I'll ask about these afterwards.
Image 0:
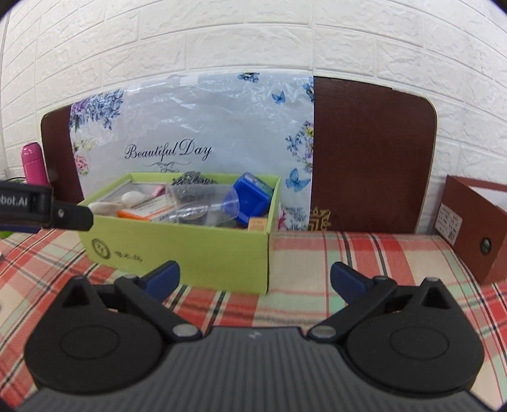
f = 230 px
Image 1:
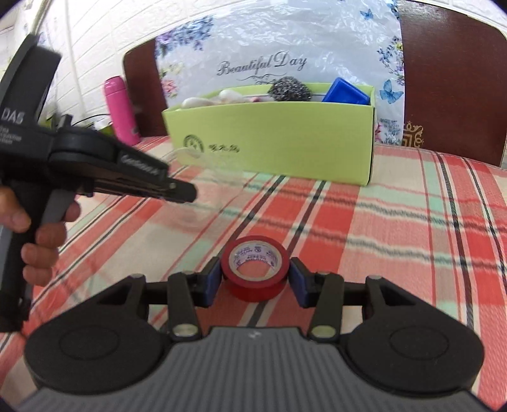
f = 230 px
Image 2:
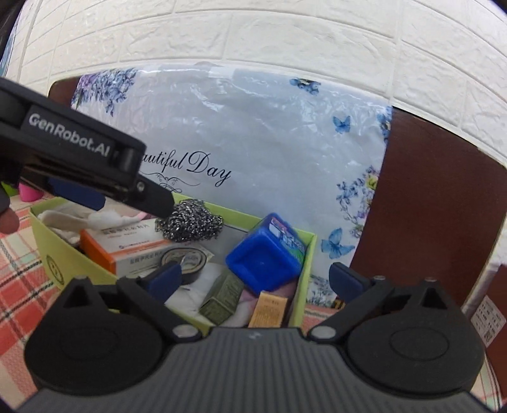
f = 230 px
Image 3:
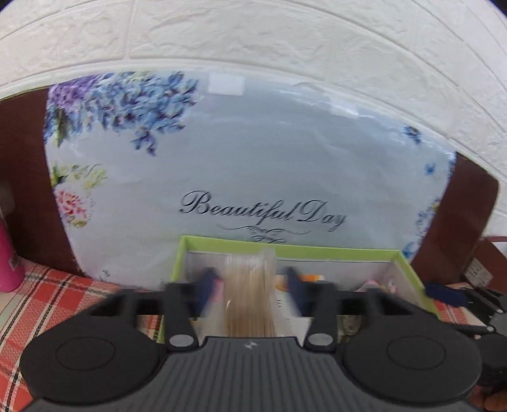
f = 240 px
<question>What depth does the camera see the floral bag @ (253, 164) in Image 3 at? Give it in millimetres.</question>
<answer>208 mm</answer>
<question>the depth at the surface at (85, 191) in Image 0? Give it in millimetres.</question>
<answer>431 mm</answer>
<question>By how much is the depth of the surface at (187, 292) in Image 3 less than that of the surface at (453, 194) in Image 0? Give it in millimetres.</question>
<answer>200 mm</answer>
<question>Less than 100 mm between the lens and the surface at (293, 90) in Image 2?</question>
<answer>no</answer>
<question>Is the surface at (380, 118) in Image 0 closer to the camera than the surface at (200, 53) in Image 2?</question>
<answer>no</answer>
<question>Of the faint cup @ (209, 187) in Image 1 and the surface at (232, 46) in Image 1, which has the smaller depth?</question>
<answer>the faint cup @ (209, 187) in Image 1</answer>
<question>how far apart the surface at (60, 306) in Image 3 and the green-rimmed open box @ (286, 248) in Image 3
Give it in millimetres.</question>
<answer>297 mm</answer>
